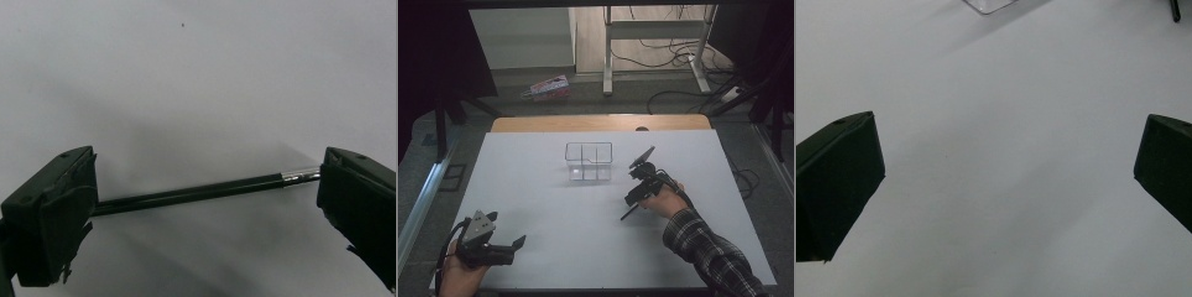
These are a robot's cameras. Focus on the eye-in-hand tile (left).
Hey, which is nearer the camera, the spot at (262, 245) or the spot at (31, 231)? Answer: The spot at (31, 231) is the nearer one.
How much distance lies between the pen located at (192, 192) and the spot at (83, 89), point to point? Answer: 6.4 centimetres
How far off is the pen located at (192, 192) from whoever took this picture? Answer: The pen located at (192, 192) sits about 11.4 centimetres away.
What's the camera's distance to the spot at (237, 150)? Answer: 11.4 centimetres from the camera.
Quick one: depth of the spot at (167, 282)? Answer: It's about 11.7 centimetres away.
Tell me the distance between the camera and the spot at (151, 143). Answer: It's about 11.4 centimetres away.
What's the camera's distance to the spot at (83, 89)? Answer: About 11.2 centimetres.
